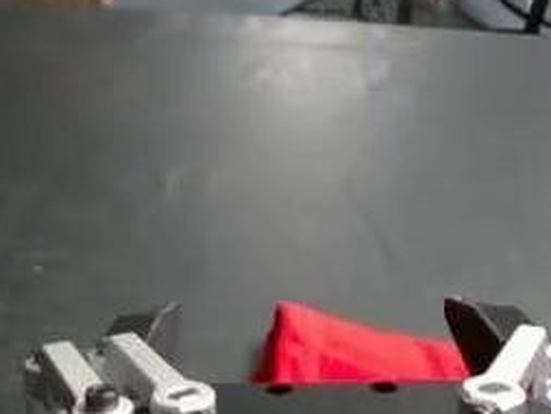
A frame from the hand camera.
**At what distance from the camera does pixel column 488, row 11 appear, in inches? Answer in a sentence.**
Pixel column 488, row 11 lies at roughly 115.8 inches from the camera.

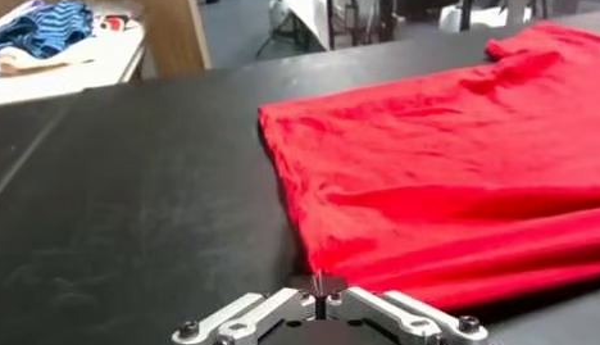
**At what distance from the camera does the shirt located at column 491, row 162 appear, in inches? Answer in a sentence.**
The shirt located at column 491, row 162 lies at roughly 13.1 inches from the camera.

